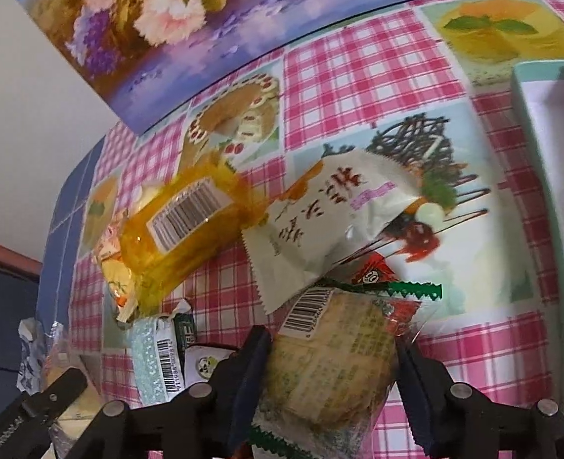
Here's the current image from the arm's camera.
Which of pixel (555, 142) and pixel (137, 99) is at the greater distance from the camera? pixel (137, 99)
What is the distance between the camera and pixel (277, 77)? Measure in meters. No need to be exact. 0.24 m
Is pixel (321, 128) nearer the camera than pixel (545, 372) is? Write 1 for yes and 0 for no. 0
Using depth, how far is pixel (545, 372) from the biscuit packet at (336, 374)? Measure in meters. No need to be exact. 0.09 m
how far away is pixel (228, 412) from pixel (137, 99)
Measure in meters. No need to be exact. 0.36 m
